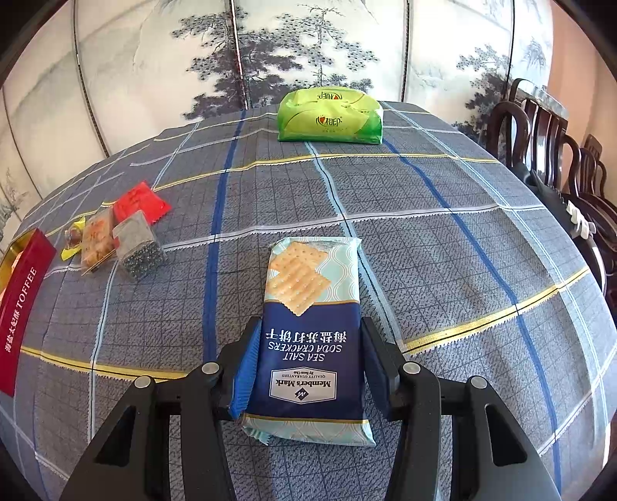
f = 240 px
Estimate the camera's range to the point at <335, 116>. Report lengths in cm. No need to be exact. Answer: It's roughly 25 cm from the lens.
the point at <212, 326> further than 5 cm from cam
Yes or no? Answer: Yes
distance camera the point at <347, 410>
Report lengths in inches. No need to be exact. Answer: I'd say 3 in.
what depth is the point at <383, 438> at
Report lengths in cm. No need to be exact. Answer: Looks like 9 cm.
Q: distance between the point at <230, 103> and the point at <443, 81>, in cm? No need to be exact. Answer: Straight line: 70 cm.
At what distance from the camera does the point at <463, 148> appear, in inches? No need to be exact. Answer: Close to 11 in.
